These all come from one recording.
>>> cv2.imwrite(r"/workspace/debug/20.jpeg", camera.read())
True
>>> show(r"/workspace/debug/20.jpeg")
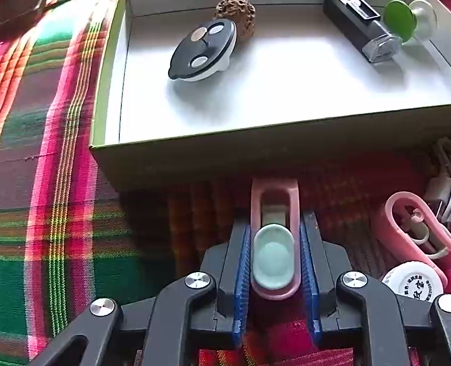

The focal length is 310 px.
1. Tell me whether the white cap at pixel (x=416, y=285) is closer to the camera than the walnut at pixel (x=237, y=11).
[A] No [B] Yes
B
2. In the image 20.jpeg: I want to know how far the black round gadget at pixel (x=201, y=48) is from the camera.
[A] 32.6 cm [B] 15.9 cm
B
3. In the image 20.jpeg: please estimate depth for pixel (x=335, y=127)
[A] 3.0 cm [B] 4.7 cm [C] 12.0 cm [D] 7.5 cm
C
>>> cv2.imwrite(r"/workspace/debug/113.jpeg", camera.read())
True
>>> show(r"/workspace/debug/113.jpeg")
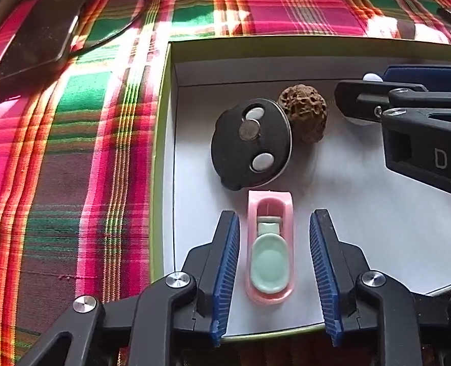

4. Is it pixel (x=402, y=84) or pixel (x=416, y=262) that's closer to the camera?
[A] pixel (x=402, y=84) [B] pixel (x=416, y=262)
A
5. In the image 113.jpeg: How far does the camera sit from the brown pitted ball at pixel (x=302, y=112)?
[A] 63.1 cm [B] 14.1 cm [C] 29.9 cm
B
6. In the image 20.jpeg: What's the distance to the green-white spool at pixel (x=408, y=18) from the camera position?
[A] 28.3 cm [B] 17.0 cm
B
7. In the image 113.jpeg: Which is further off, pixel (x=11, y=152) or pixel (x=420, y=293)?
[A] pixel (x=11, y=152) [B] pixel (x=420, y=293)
A
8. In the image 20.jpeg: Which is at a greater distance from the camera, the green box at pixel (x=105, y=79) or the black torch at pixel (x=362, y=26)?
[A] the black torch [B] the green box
A
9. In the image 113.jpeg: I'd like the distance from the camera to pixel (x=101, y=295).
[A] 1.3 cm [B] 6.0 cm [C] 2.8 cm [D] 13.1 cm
D
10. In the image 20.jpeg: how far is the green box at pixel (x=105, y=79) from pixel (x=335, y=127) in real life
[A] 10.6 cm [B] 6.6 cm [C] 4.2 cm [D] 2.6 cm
A
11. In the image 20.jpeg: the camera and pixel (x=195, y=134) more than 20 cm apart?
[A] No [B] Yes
A
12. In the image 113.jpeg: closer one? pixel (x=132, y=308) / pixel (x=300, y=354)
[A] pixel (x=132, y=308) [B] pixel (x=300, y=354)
A
